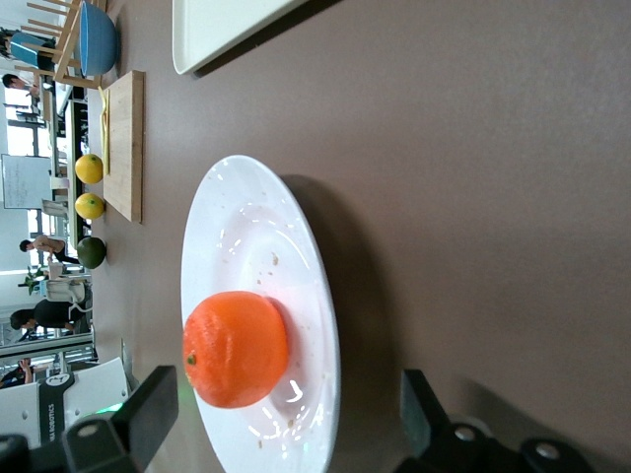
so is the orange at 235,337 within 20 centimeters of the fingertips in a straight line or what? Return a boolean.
True
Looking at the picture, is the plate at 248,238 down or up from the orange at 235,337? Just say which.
Up
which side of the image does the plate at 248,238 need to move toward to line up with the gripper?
Right
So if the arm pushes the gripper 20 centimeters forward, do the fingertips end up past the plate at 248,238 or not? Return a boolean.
True
